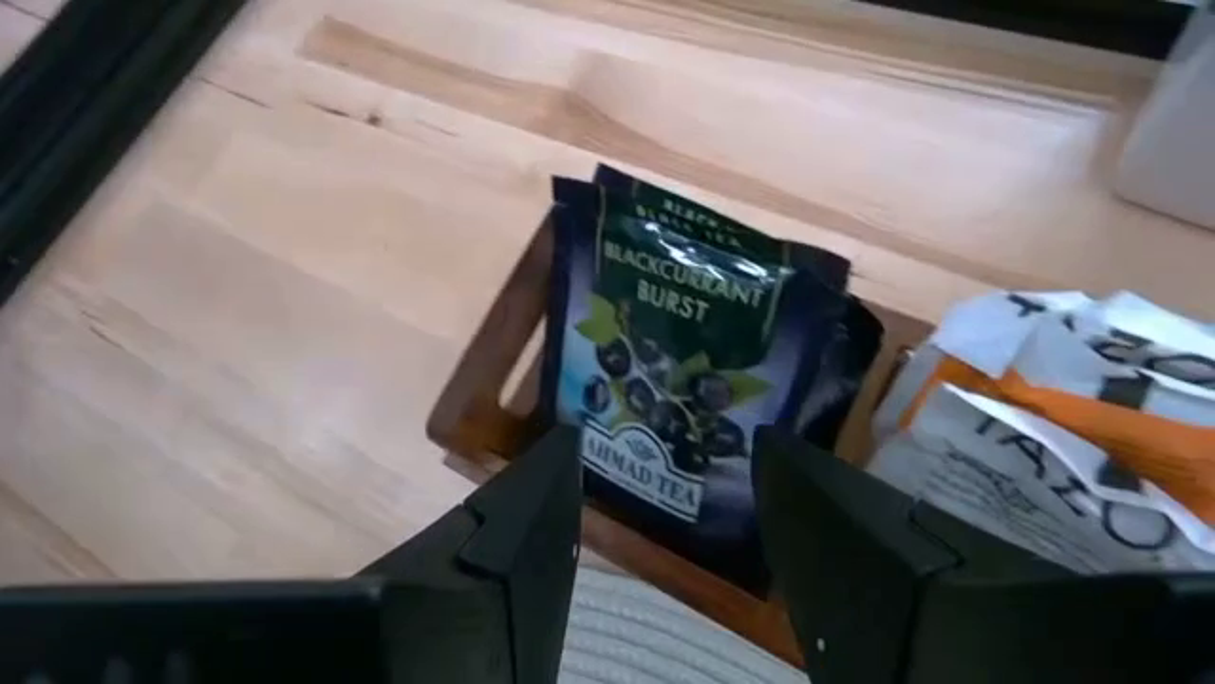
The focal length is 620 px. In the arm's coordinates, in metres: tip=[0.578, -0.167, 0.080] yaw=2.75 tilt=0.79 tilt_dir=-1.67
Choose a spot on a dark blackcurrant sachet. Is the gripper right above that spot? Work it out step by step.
Dark blackcurrant sachet: pixel (684, 361)
Where the gripper would land: (696, 473)
Gap right in the picture: about 0.000 m
Gap up in the picture: about 0.021 m
Picture right, in the arm's axes = (cos(yaw), sin(yaw)) = (cos(2.75), sin(2.75)) = (-0.924, 0.382)
Picture up, in the arm's axes = (-sin(yaw), cos(yaw)) = (-0.382, -0.924)
Move = gap right * picture right + gap up * picture up = 0.000 * (-0.924, 0.382) + 0.021 * (-0.382, -0.924) = (-0.008, -0.019) m
Goal = tip + move = (0.578, -0.167) + (-0.008, -0.019) = (0.570, -0.186) m
Distance to move = sqrt((-0.008)^2 + (-0.019)^2) = 0.021 m
Lined up (within 0.02 m)? 0.021 >= 0.02, so no
